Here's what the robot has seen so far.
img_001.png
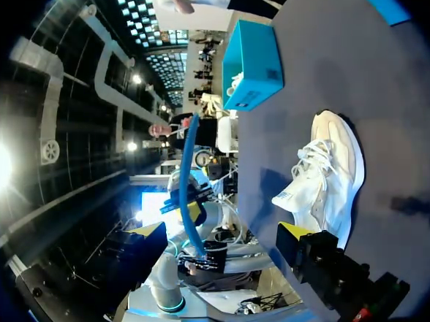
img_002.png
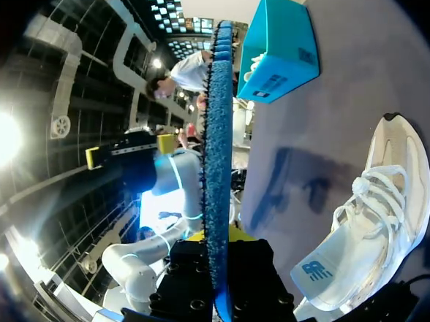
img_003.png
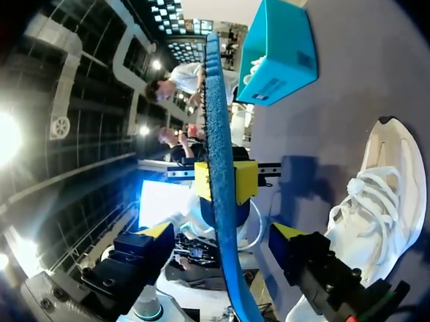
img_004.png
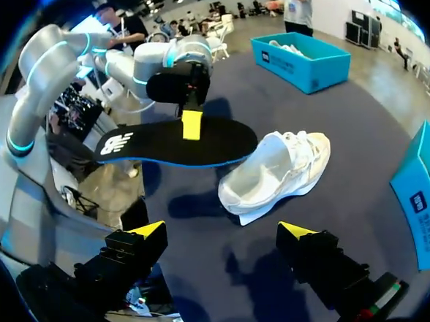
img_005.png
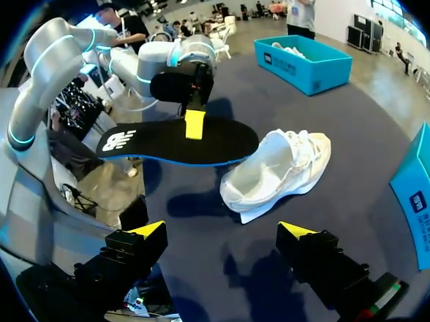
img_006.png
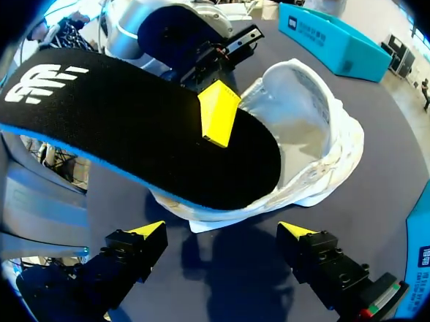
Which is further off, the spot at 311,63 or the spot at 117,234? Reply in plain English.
My answer is the spot at 311,63.

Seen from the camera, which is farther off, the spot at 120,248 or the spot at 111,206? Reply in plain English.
It's the spot at 111,206.

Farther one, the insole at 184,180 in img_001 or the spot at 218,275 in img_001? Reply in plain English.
Farther: the spot at 218,275 in img_001

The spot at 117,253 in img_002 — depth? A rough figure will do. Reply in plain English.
I'd estimate 0.3 metres.

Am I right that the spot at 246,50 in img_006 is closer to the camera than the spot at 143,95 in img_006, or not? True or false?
False

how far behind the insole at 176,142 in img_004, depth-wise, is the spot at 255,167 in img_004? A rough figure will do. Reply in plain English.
It's 0.1 metres farther away.

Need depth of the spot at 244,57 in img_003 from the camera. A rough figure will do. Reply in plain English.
The camera is 0.6 metres from the spot at 244,57 in img_003.

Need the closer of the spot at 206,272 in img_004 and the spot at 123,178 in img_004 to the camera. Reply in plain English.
I'd say the spot at 206,272 in img_004.

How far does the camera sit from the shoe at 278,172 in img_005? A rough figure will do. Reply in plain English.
0.3 metres.

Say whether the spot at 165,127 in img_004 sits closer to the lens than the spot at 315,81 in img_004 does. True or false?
True

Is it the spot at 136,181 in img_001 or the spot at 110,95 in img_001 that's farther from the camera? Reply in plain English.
The spot at 136,181 in img_001, I'd say.

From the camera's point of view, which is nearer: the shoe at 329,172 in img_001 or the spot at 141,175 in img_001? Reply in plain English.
That would be the shoe at 329,172 in img_001.

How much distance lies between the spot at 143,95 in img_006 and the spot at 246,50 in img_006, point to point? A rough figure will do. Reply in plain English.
Roughly 0.1 metres in a straight line.

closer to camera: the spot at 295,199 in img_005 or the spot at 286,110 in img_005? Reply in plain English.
Closer: the spot at 295,199 in img_005

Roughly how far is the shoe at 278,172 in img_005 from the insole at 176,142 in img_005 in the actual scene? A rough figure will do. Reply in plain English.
I get 0.2 metres.

